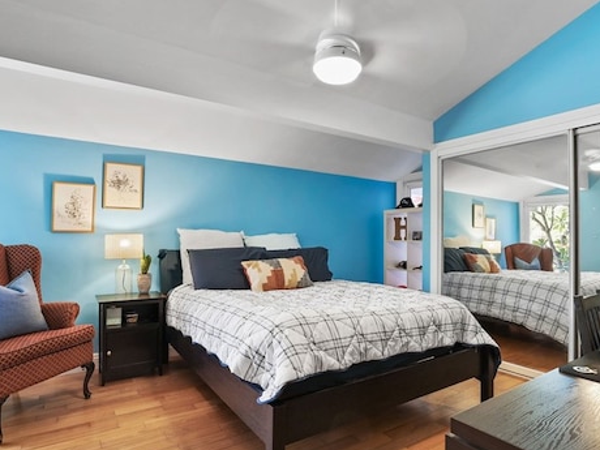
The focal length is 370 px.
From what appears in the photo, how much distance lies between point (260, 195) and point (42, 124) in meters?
2.00

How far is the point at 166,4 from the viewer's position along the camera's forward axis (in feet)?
7.19

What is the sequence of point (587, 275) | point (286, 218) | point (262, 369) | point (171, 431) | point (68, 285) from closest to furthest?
point (262, 369) < point (171, 431) < point (587, 275) < point (68, 285) < point (286, 218)

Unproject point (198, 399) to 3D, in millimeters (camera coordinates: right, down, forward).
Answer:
(-713, 1251, 2639)

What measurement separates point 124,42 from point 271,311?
183cm

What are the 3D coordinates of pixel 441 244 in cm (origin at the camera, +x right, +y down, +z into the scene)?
(143, 20, 364)

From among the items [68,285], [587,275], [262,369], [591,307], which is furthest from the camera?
[68,285]

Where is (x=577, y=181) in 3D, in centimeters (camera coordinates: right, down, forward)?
(208, -32, 268)

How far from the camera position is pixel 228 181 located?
407cm

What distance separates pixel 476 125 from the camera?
3.31 m

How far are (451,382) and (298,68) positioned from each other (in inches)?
94.6

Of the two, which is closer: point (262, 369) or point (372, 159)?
point (262, 369)

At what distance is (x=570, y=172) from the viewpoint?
2.67 meters

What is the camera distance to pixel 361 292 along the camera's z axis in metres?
2.76

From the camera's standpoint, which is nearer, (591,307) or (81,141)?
(591,307)

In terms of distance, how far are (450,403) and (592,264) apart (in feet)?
4.77

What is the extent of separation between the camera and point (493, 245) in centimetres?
333

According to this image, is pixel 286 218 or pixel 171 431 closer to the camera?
pixel 171 431

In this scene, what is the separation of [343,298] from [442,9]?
1948mm

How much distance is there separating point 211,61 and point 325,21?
32.4 inches

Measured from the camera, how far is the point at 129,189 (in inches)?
141

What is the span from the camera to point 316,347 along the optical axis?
174 centimetres

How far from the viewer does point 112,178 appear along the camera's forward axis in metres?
3.51
